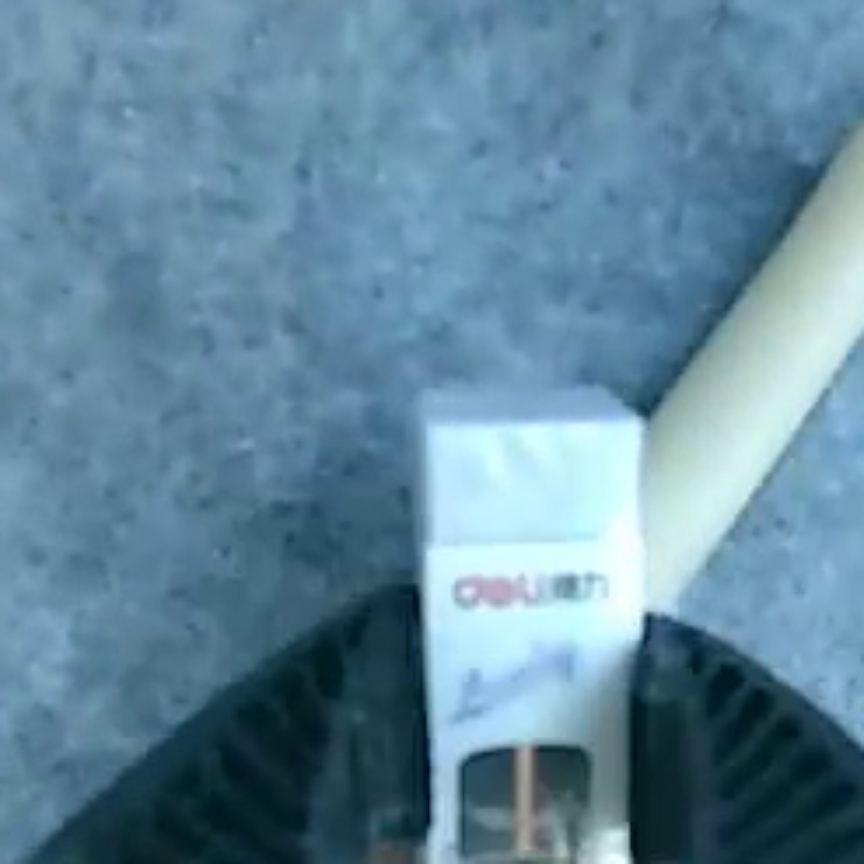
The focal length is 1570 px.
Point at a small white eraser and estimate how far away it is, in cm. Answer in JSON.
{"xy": [533, 564], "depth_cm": 11.5}
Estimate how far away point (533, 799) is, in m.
0.118
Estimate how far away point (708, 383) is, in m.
0.140
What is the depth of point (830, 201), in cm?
14.0
